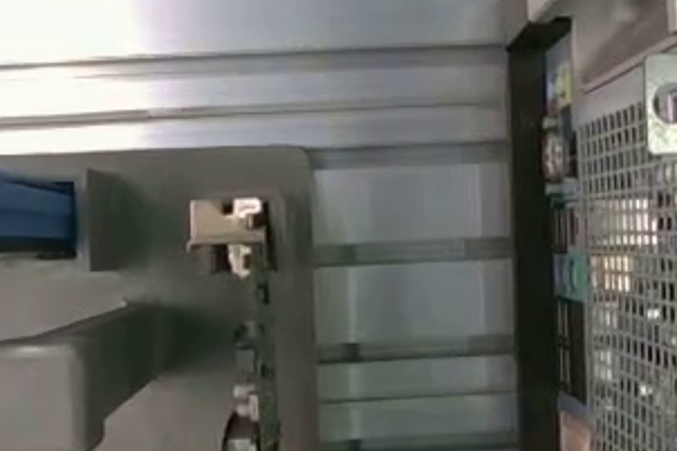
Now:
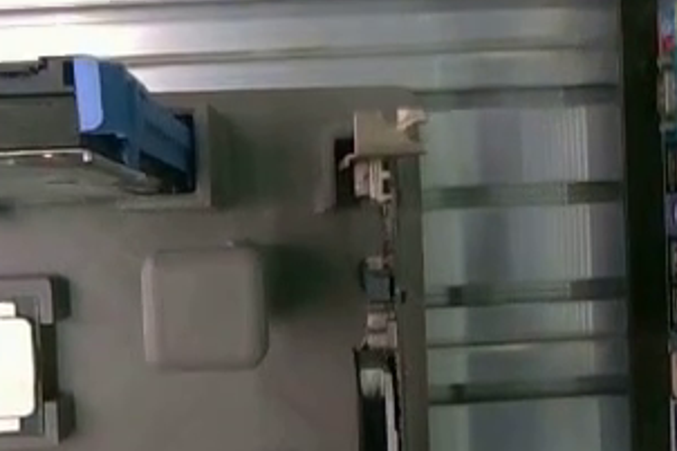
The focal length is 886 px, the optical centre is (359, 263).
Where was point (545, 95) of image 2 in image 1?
[442, 151]
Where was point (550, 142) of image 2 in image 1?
[447, 197]
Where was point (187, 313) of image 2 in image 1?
[11, 407]
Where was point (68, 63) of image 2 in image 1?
out of view
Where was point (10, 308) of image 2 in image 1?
out of view
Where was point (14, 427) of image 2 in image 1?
out of view
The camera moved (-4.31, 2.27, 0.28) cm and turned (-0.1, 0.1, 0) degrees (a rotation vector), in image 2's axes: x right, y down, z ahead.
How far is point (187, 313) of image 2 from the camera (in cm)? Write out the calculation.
Same point in image 1: (11, 407)
Lens distortion: small
Without the rotation = (11, 407) rotated by (0.1, -0.1, 0) degrees = (9, 406)
Disparity in x = 9 - 187 = -178 px
Pixels from centre = 9 - 359 = -350 px
Depth = (focal length · move right - pixels from centre · move ahead) / disparity = (886 · (-4.31) - (-350) · 0.28) / (-178) = (-3818.66 - (-98)) / (-178) = -3720.66 / (-178) = 20.9 cm
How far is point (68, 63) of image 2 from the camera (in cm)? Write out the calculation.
Same point in image 1: out of view, so can't triangulate
Depth by eye ≈ 19.8 cm
